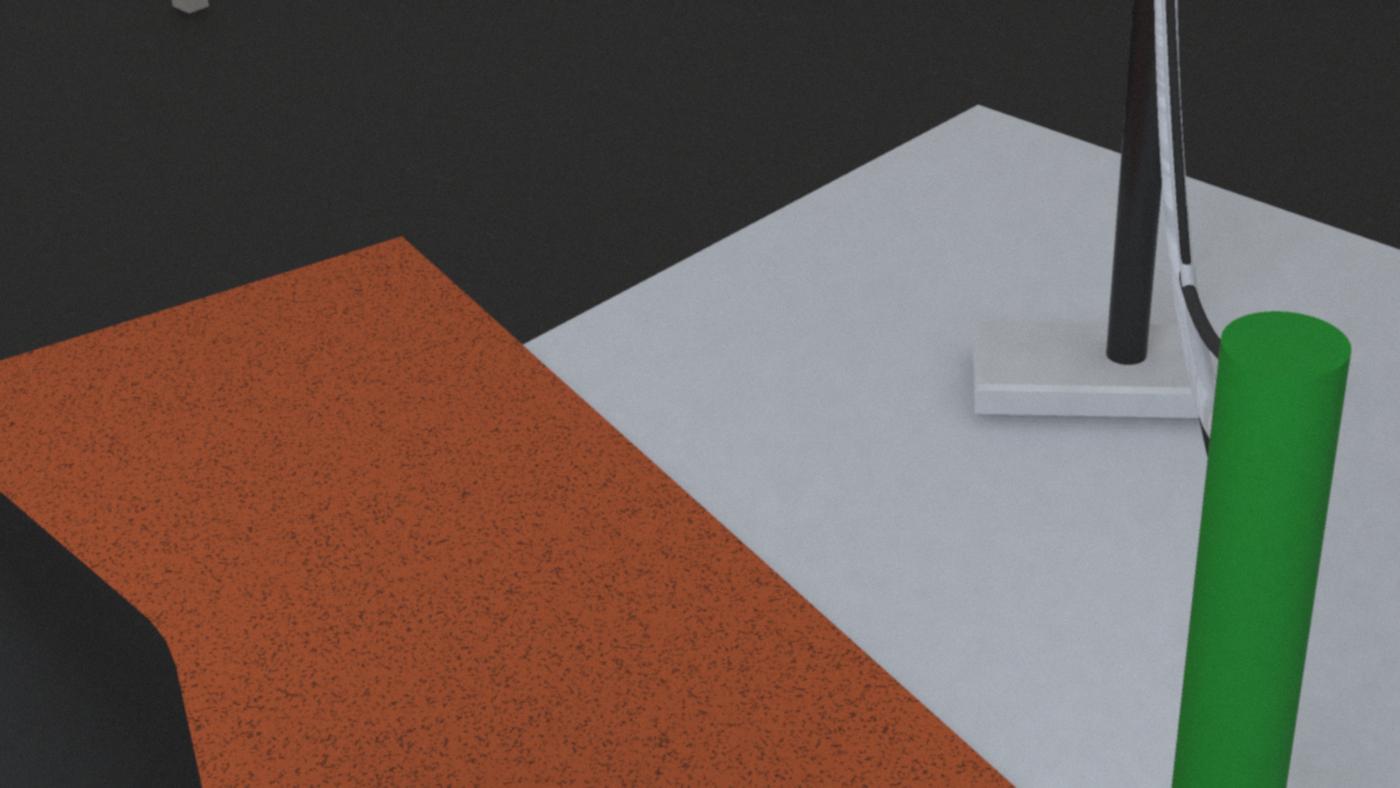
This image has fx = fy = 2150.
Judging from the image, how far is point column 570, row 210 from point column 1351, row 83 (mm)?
950

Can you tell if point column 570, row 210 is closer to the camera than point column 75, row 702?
no

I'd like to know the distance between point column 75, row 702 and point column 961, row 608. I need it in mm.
456

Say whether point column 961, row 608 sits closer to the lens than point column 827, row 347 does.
yes

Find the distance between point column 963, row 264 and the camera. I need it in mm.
977

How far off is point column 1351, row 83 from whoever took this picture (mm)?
2551

